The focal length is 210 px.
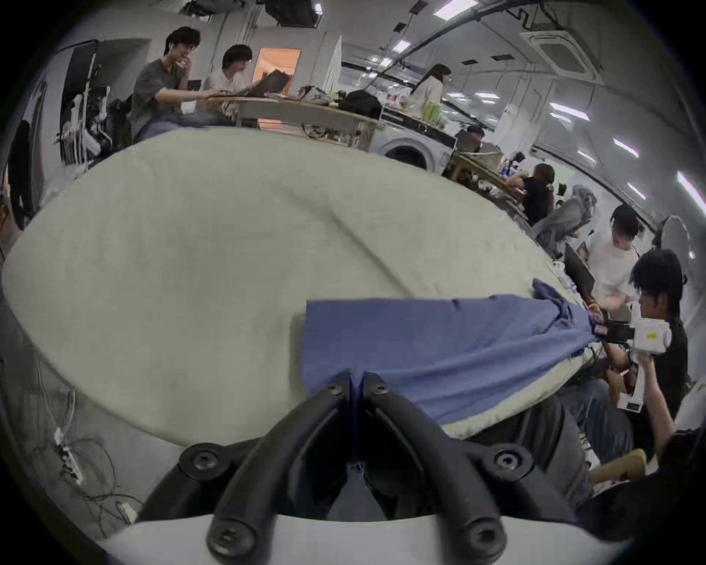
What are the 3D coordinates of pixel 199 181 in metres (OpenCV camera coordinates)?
(-0.262, -0.172, 0.267)

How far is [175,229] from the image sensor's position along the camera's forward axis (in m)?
0.18

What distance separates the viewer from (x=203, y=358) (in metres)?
0.12

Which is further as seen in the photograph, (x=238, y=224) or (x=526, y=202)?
(x=526, y=202)

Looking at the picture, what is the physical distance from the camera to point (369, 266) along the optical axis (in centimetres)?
23.8

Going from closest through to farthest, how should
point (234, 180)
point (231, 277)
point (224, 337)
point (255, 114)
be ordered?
point (224, 337)
point (231, 277)
point (234, 180)
point (255, 114)

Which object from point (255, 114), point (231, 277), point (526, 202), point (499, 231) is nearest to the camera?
point (231, 277)

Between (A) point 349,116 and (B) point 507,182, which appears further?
(B) point 507,182

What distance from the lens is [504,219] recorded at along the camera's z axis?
87.3cm

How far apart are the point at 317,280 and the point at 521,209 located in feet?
6.39

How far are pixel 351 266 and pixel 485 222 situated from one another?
0.63 metres

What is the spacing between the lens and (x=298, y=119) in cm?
98.4

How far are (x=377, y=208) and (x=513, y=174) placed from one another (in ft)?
5.77

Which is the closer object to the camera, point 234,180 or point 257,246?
point 257,246

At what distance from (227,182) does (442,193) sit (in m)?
0.69

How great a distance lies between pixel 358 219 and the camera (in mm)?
308

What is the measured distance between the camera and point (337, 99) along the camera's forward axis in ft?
3.36

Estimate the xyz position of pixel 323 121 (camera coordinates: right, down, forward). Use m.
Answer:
(-0.182, -0.968, 1.009)

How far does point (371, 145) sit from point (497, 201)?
1185mm

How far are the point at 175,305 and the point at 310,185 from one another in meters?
0.30

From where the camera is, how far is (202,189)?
25.4cm

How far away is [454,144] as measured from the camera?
1.18 metres

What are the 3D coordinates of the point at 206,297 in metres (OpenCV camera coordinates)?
(-0.127, 0.012, 0.152)
